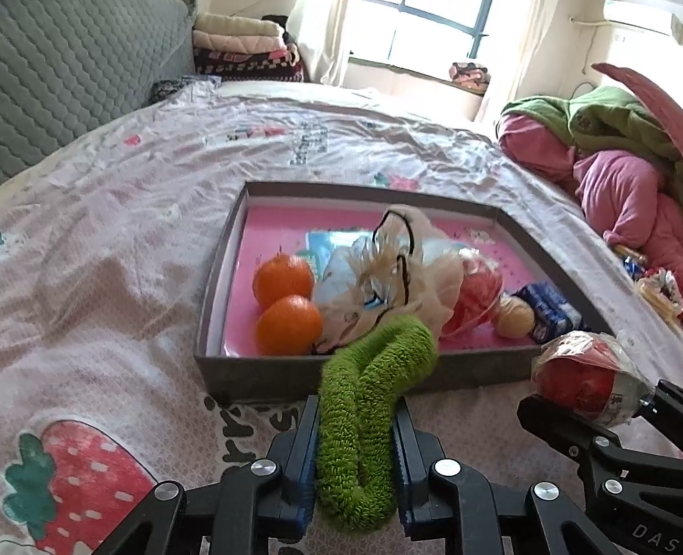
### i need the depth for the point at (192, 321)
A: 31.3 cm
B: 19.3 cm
B

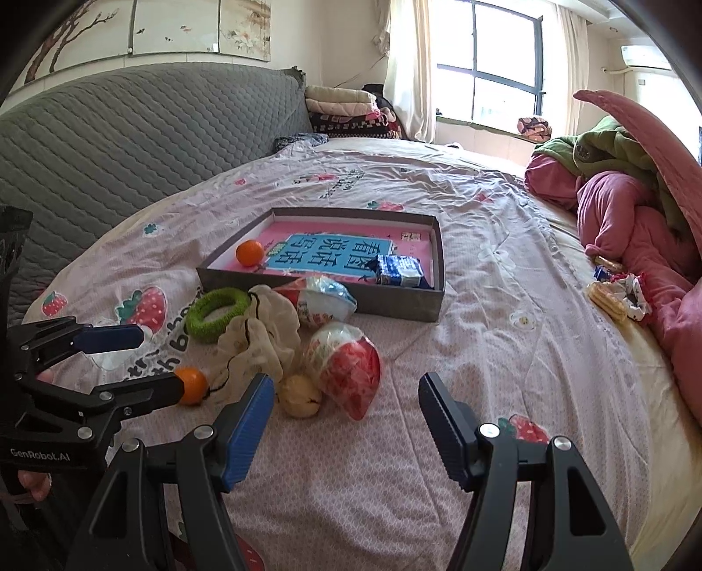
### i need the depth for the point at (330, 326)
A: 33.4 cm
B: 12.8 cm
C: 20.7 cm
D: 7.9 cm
C

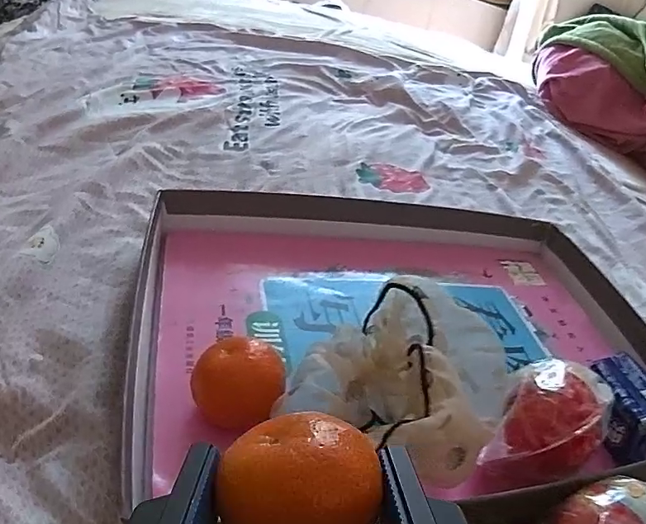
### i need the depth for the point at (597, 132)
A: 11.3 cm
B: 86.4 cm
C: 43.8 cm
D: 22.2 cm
B

